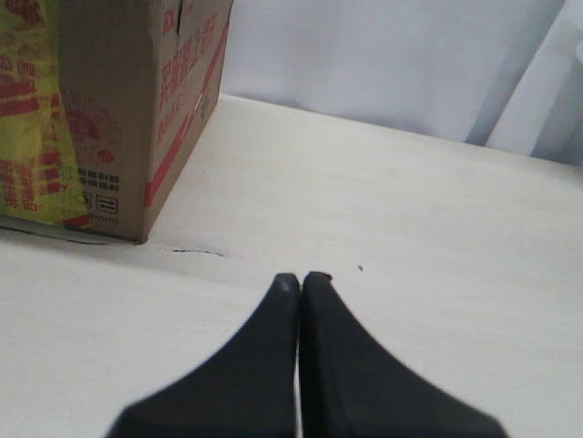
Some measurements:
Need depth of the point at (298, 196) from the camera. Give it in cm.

Approx. 48 cm

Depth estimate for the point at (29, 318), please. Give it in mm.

Approx. 296 mm

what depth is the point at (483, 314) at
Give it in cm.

Approx. 39 cm

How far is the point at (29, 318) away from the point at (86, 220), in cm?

Approx. 9 cm

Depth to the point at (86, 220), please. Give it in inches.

Approx. 14 in

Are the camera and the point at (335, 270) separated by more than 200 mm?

Yep

